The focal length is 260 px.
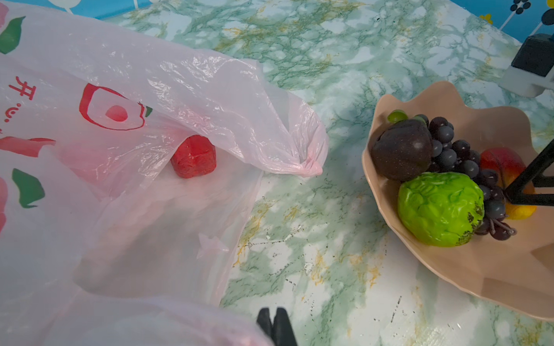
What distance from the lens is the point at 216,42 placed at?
1.434 ft

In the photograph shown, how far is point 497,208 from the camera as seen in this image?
271 mm

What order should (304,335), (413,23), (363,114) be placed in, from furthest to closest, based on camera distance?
(413,23), (363,114), (304,335)

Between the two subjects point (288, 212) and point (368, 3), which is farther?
point (368, 3)

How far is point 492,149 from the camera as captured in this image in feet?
1.03

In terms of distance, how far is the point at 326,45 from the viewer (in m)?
0.46

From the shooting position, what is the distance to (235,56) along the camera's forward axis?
0.42m

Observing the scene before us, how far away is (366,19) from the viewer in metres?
0.52

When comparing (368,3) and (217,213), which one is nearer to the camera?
(217,213)

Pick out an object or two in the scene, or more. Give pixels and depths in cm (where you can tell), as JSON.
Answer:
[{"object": "bowl", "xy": [526, 279], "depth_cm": 25.1}, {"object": "plastic bag", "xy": [44, 238]}]

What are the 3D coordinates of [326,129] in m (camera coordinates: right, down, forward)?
(0.070, -0.057, 0.368)

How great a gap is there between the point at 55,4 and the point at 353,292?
596 millimetres

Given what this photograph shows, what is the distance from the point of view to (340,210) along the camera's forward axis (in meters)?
0.31

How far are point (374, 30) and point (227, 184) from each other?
410 mm

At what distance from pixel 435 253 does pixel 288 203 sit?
0.16 meters

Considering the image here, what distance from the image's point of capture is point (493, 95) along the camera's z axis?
17.47 inches

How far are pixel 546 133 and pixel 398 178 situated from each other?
331mm

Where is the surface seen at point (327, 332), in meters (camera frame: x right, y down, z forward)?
(0.048, 0.141, 0.247)
